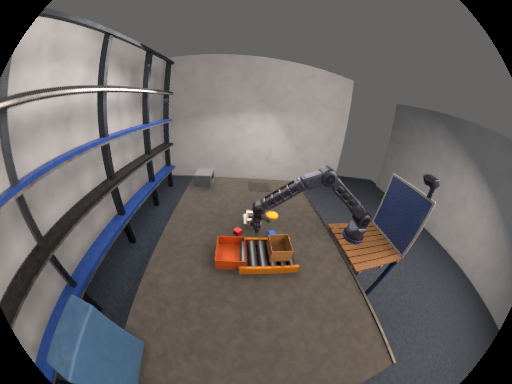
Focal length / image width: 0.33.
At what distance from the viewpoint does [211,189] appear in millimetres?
1795

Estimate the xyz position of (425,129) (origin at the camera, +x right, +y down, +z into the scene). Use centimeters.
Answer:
(462.2, -170.4, 270.0)

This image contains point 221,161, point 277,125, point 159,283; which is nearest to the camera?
point 159,283

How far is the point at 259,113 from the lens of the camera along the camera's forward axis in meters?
3.54

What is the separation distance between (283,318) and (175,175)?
13.700ft

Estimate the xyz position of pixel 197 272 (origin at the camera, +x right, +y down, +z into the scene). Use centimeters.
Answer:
(-34.5, 47.4, 87.8)

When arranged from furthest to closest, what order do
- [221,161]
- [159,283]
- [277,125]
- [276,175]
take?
[276,175]
[221,161]
[277,125]
[159,283]

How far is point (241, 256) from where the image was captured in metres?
0.98

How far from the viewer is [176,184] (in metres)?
3.61

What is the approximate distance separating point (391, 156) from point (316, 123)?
3.02 meters

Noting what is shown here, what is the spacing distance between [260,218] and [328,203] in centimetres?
287.5

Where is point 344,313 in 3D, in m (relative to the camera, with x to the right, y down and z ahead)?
(0.491, 0.674, 0.676)

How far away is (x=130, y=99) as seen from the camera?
201.0 centimetres

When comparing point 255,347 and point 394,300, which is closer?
point 255,347

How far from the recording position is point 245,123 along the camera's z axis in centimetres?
363.1

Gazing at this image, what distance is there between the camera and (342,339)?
537 millimetres

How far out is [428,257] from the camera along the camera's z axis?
1918mm

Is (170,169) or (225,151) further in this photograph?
(225,151)

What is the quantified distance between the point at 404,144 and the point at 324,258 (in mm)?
5115

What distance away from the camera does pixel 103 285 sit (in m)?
1.19

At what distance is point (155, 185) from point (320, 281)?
2720 mm

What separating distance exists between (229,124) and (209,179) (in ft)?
7.55

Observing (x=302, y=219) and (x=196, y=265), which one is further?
(x=302, y=219)
